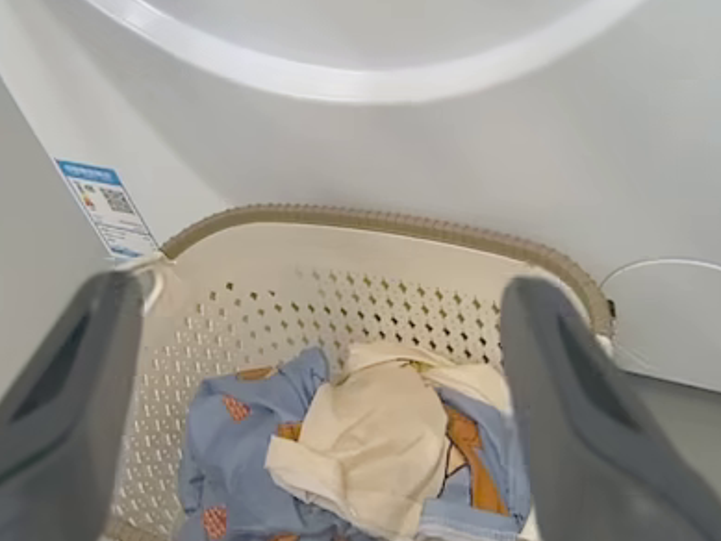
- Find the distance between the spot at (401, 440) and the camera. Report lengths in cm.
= 47.9
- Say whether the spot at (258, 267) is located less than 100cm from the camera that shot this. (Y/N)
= Y
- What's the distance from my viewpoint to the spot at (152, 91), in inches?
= 21.4
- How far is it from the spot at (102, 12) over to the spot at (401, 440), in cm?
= 28.8
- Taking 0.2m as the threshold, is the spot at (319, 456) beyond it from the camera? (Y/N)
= Y
